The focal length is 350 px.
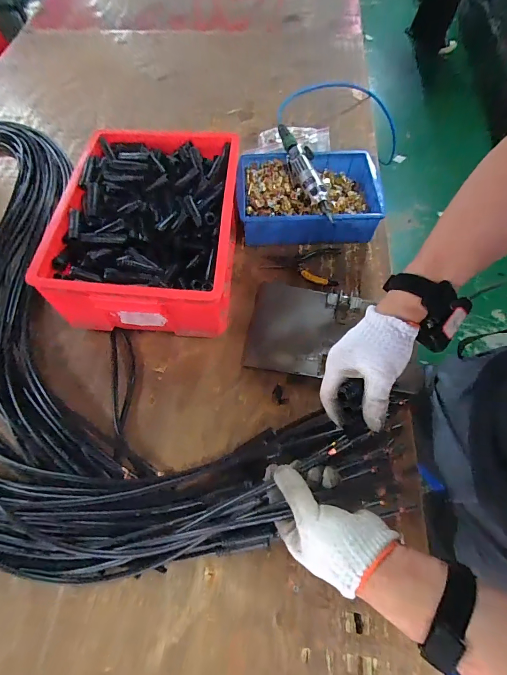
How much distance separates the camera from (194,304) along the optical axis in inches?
21.19

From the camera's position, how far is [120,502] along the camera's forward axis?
1.602ft

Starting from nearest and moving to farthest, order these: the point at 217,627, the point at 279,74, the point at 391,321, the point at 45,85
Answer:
1. the point at 391,321
2. the point at 217,627
3. the point at 45,85
4. the point at 279,74

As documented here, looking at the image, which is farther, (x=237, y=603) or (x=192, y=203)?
(x=192, y=203)

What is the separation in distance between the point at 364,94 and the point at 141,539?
1234 mm

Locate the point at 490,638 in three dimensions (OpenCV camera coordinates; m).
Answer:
(0.179, 0.227, 0.260)

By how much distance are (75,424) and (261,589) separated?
373mm

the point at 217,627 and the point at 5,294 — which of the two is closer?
the point at 217,627

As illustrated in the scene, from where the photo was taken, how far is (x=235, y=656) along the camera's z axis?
0.436 m

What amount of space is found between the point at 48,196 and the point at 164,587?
0.851 meters

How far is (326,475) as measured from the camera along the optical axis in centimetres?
38.3

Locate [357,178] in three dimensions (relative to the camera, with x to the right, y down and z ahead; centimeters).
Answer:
(23.5, -36.1, 78.4)

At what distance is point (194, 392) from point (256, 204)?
39.8cm

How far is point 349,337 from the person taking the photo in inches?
16.11

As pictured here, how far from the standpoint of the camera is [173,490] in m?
0.489

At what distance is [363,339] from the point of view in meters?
0.389

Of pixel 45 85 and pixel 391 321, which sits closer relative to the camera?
pixel 391 321

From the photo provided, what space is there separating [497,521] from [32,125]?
130.6cm

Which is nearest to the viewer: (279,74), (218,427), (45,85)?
(218,427)

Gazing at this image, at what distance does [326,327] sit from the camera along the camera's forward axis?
0.644 meters

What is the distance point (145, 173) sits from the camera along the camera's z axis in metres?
0.665

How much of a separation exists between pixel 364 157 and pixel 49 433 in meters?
0.819

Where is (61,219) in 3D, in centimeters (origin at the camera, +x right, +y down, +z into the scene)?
(-32.6, -20.1, 58.7)
